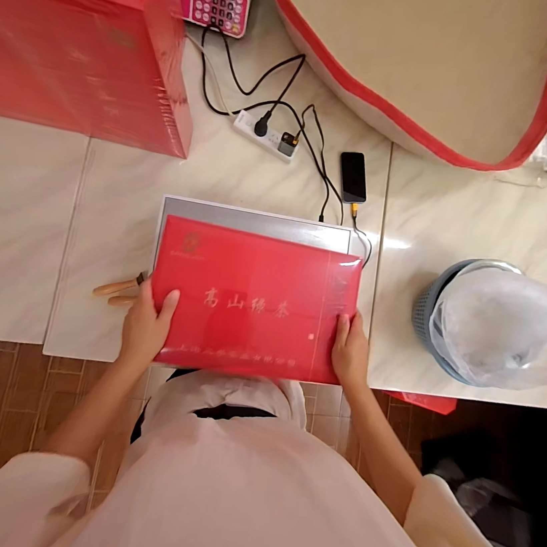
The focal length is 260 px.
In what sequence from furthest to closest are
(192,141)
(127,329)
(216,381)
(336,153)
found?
1. (336,153)
2. (192,141)
3. (216,381)
4. (127,329)

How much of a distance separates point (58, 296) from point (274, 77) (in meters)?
0.779

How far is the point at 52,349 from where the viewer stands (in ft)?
1.922

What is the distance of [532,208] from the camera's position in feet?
2.733

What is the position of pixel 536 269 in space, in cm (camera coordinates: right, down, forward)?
(83.1, -1.3, 81.3)

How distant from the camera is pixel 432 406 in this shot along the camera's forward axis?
103.4 centimetres

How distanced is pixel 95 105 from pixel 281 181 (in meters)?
0.442

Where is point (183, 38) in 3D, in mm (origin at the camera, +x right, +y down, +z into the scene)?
(-233, -607, 666)

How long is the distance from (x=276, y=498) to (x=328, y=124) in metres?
0.810

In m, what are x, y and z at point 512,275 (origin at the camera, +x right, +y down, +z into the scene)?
(0.477, 0.004, 0.514)

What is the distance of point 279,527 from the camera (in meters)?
0.211

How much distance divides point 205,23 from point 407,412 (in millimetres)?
1948

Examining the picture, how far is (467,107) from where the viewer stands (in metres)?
0.797

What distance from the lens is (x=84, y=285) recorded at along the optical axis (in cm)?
62.5

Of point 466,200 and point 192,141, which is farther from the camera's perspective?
point 466,200

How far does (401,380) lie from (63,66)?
102.5 centimetres

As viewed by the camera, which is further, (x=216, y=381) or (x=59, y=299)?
(x=59, y=299)

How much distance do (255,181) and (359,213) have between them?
306mm

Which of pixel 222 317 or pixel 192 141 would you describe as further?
pixel 192 141

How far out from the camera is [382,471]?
0.370m

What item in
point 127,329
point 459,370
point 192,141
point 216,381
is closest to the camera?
point 127,329

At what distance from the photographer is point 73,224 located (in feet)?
2.025

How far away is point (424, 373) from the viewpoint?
73.6cm
